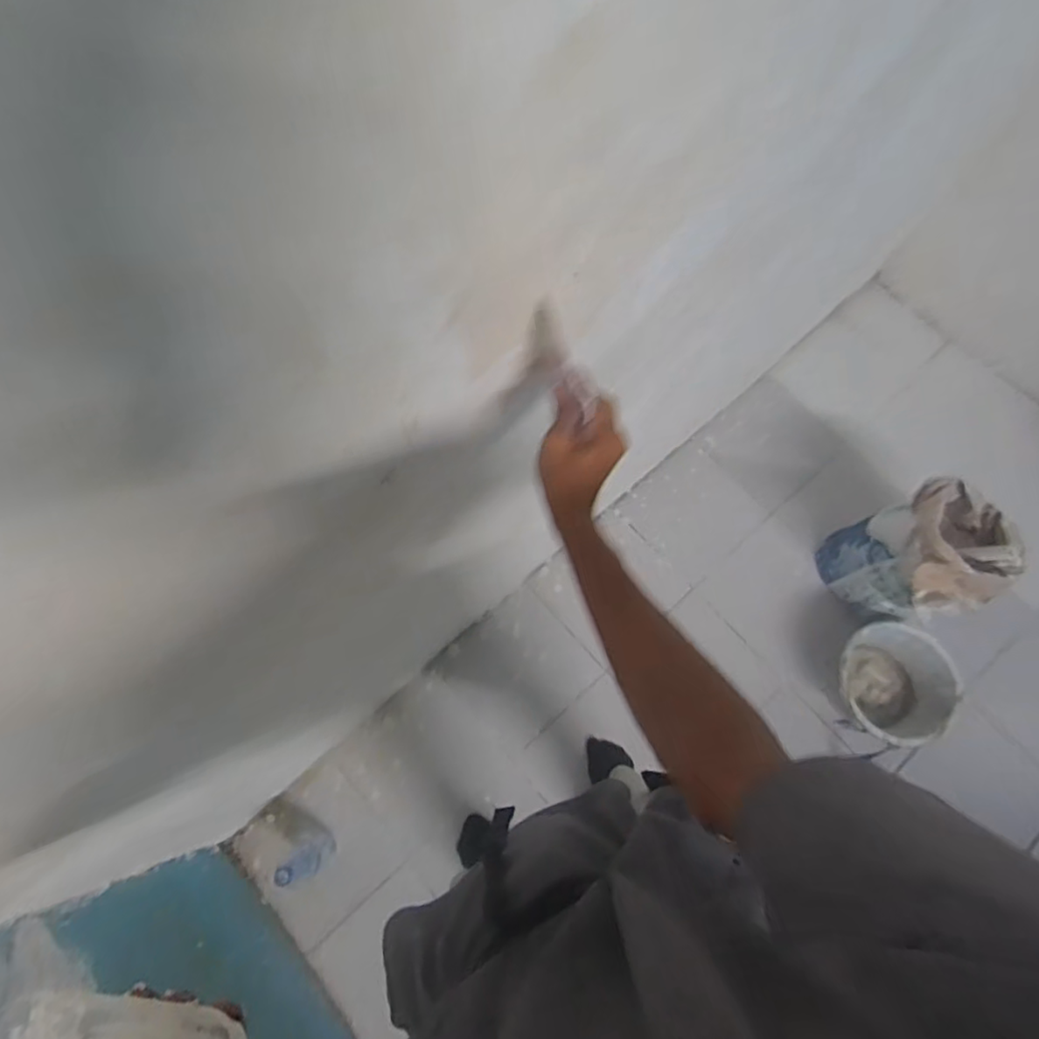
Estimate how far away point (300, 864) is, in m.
1.163
